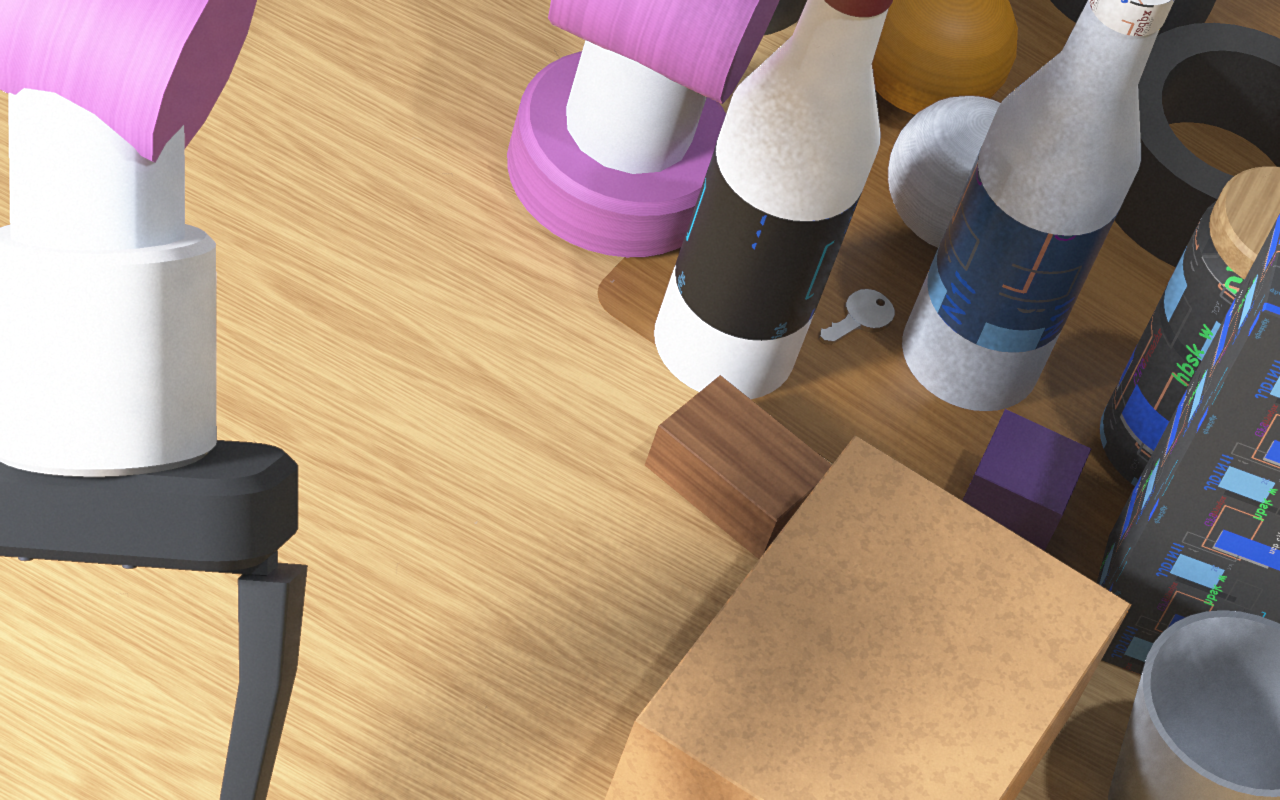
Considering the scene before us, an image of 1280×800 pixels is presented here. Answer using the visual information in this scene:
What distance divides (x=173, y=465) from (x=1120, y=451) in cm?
50.9

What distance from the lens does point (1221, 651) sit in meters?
1.411

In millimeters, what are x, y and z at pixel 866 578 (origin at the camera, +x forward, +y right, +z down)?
(1374, 84, 66)

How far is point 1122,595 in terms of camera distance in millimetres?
1441

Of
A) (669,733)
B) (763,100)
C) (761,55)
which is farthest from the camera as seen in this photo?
(761,55)

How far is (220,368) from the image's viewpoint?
147.3cm

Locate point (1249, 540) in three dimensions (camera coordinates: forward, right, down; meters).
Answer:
(1.397, 0.230, 0.053)

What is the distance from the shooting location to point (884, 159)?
161.8 cm

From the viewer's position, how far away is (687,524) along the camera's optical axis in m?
1.474

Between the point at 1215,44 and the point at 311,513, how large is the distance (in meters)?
0.474

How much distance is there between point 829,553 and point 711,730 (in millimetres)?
96

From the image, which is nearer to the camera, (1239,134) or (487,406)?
(487,406)

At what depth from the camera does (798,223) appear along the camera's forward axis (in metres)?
1.430

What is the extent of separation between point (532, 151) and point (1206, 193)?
0.290 meters

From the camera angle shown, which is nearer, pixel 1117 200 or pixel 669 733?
pixel 669 733

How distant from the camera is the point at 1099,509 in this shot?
1.523m

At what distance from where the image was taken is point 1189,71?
5.376 ft
